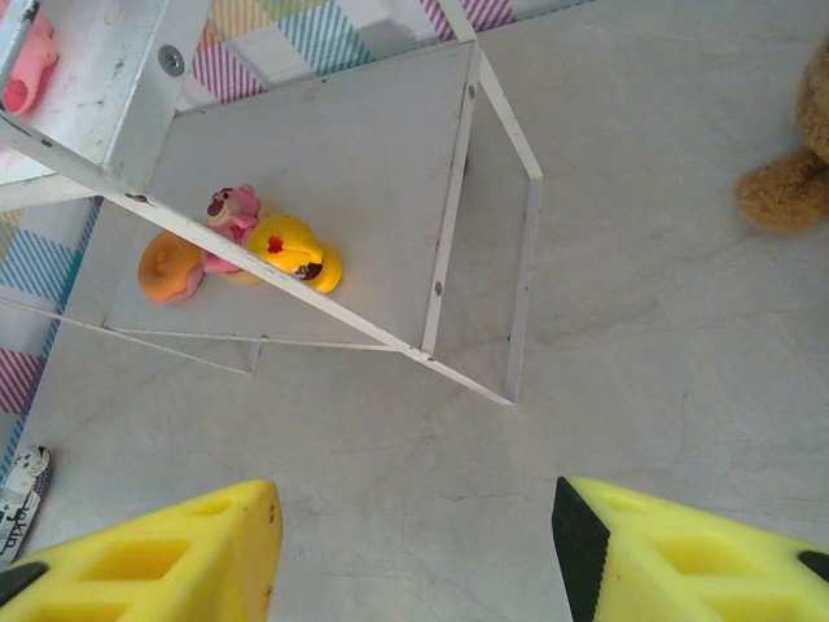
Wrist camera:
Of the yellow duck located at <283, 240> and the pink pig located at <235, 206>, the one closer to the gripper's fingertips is the yellow duck.
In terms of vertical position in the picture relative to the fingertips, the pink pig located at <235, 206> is further up.
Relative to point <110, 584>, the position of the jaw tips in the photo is higher.
